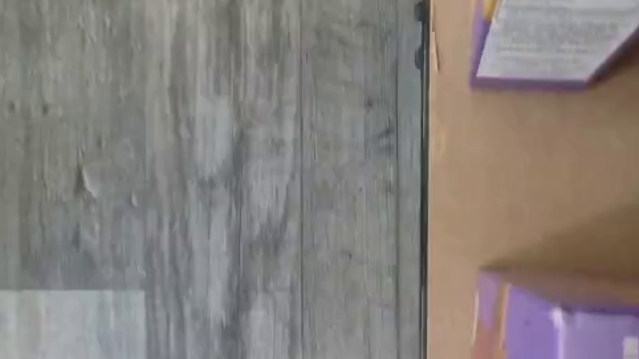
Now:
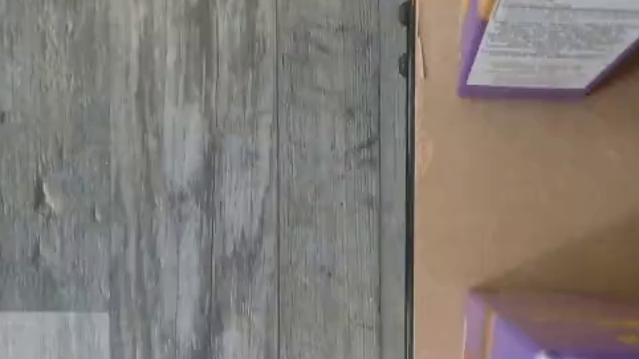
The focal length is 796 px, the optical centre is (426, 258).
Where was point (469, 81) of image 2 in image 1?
[479, 74]
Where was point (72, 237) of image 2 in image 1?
[110, 221]
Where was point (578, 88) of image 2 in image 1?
[580, 79]
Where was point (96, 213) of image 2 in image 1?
[132, 199]
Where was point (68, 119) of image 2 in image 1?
[106, 111]
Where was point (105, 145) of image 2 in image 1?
[140, 134]
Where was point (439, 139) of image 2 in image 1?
[451, 128]
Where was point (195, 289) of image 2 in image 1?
[224, 270]
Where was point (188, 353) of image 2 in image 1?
[218, 329]
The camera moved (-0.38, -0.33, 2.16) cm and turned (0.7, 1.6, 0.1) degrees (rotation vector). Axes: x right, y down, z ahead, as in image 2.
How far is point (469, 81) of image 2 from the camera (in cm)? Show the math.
In image 1: (479, 74)
Lens distortion: small
Without the rotation = (479, 74) rotated by (-0.7, -1.6, -0.1) degrees = (456, 84)
Parallax in x = 456 - 469 = -13 px
Pixels from centre = 456 - 426 = 30 px
Depth = (focal length * move right - pixels from centre * move ahead) / parallax = (796 * (-0.38) - 30 * 2.16) / (-13) = (-302.48 - 64.8) / (-13) = -367.28 / (-13) = 28.3 cm
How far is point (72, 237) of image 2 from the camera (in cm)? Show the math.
In image 1: (110, 221)
Lens distortion: small
Without the rotation = (110, 221) rotated by (-0.7, -1.6, -0.1) degrees = (84, 231)
Parallax in x = 84 - 72 = 12 px
Pixels from centre = 84 - 426 = -342 px
Depth = (focal length * move right - pixels from centre * move ahead) / parallax = (796 * (-0.38) - (-342) * 2.16) / 12 = (-302.48 - (-738.72)) / 12 = 436.24 / 12 = 36.4 cm
